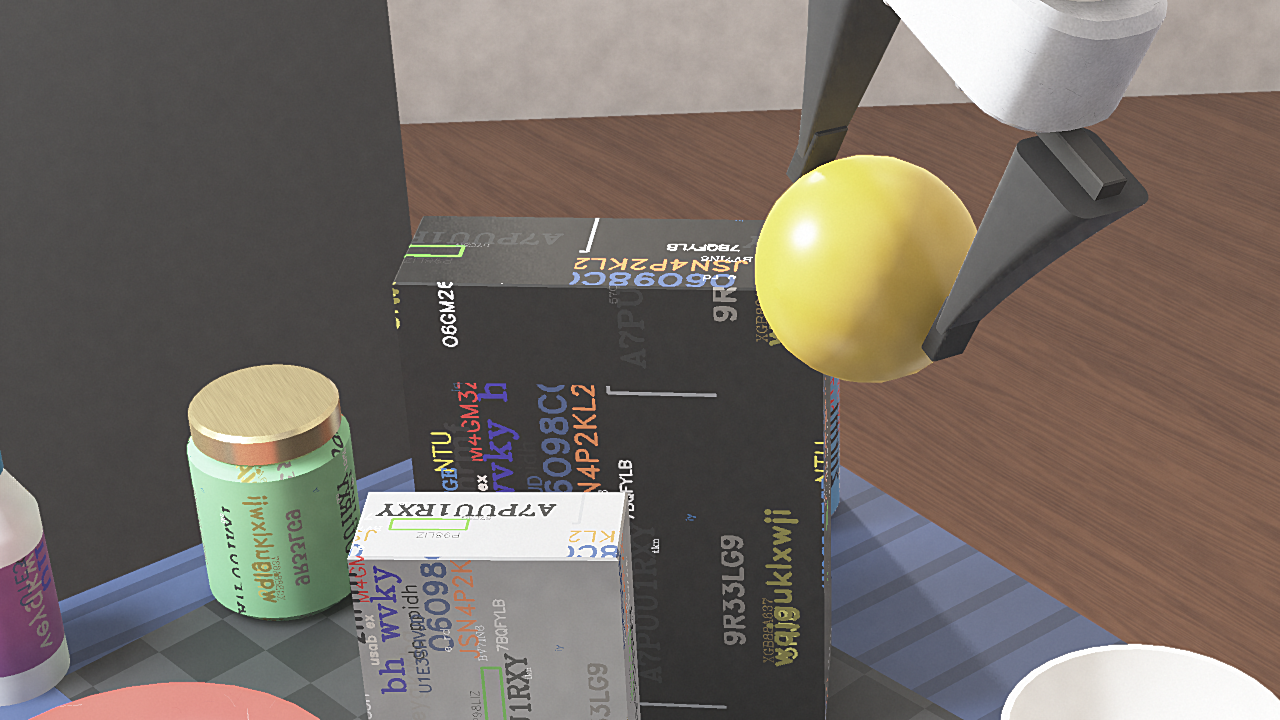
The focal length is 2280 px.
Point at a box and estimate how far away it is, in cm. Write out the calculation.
Pixel: (646, 416)
Endpoints: (413, 468), (830, 468)
Size in the image = 830 − 413 = 417 px
Actual size ≈ 16.3 cm
Distance from the camera = focal length × actual size / size in the image = 2280 × 16.3 / 417 = 89.1 cm
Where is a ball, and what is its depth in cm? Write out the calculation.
Pixel: (861, 265)
Endpoints: (821, 372), (893, 157)
Size in the image = √((893 − 821)² + (372 − 157)²) = 227 px
Actual size ≈ 6.5 cm
Distance from the camera = focal length × actual size / size in the image = 2280 × 6.5 / 227 = 65.3 cm
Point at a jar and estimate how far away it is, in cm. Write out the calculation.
Pixel: (274, 490)
Endpoints: (257, 366), (293, 618)
Size in the image = √((293 − 257)² + (618 − 366)²) = 255 px
Actual size ≈ 11.3 cm
Distance from the camera = focal length × actual size / size in the image = 2280 × 11.3 / 255 = 101.0 cm
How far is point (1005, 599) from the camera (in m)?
1.01
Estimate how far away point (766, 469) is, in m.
0.88
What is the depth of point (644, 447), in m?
0.88
